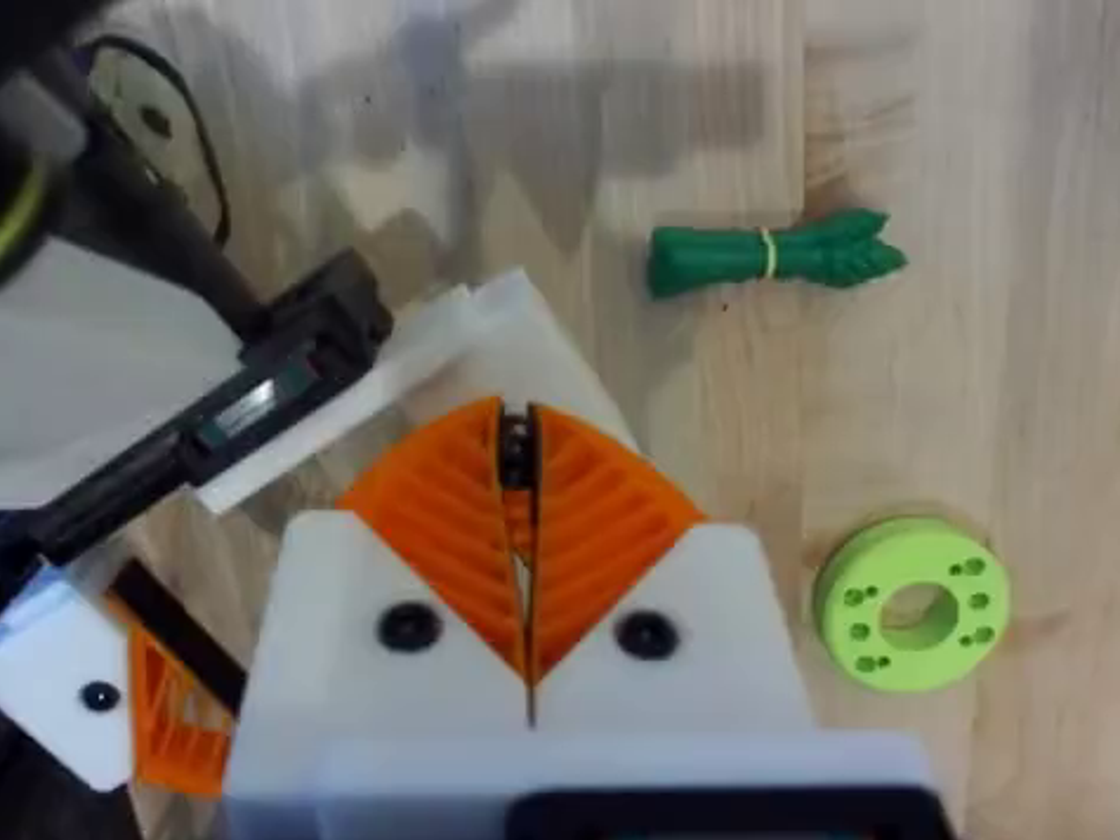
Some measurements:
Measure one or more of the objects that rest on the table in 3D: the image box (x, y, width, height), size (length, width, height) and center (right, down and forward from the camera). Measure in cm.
green toy asparagus bundle: [648, 208, 260, 92]; [9.8, 2.9, 3.1]; [8.5, -6.9, 36.0] cm
lime green plastic disc: [813, 517, 196, 174]; [9.0, 8.5, 2.1]; [16.6, 8.6, 42.6] cm

